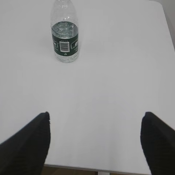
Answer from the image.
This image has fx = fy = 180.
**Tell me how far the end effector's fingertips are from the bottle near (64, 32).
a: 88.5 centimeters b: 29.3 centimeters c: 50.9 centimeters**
b: 29.3 centimeters

